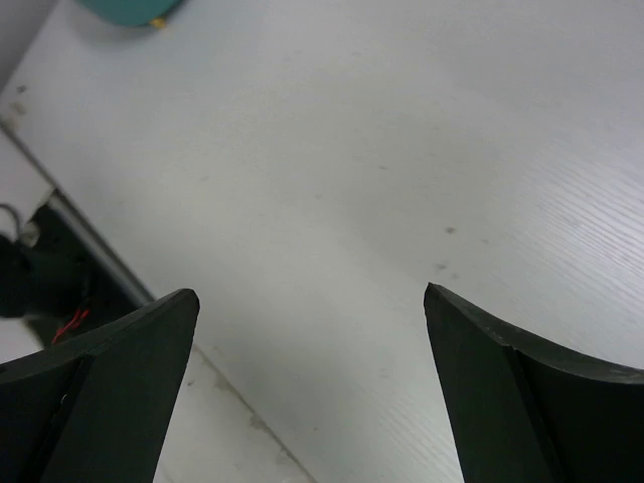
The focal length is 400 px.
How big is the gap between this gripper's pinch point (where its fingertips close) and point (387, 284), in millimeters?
155

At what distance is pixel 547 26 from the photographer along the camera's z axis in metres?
0.281

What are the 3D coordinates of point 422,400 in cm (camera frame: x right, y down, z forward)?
(6.8, 10.9, 27.5)

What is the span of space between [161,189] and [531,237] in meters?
0.320

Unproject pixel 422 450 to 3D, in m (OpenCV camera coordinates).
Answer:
(0.068, 0.141, 0.271)

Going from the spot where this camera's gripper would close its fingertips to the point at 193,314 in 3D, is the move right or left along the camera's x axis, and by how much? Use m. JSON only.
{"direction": "left", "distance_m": 0.043}

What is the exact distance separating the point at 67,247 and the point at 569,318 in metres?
0.449

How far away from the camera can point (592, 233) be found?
254 mm

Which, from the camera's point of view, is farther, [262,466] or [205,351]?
[205,351]

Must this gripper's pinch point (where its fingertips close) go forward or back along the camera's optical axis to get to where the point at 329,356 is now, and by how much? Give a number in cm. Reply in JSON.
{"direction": "forward", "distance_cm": 15.3}

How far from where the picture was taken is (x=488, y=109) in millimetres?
287

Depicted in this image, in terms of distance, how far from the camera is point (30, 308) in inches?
13.15

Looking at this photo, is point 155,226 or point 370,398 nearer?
point 370,398

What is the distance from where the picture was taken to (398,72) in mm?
314

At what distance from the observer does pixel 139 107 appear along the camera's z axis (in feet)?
1.326

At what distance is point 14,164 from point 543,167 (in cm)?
54.3

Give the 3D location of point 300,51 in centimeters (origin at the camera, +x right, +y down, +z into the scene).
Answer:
(-2.1, -16.9, 34.8)

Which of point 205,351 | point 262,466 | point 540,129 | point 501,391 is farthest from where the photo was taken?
point 205,351

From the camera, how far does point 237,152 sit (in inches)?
13.99

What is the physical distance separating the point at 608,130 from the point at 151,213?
0.376m

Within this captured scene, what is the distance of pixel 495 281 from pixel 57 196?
0.442m

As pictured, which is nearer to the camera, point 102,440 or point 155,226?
point 102,440

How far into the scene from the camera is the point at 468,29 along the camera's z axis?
0.300 metres

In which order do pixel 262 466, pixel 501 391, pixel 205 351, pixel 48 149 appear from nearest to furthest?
pixel 501 391, pixel 262 466, pixel 205 351, pixel 48 149

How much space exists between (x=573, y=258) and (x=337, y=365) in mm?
178

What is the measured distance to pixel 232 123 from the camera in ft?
1.185

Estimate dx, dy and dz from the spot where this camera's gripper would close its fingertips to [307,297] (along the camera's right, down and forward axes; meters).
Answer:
(-0.008, 0.023, 0.165)
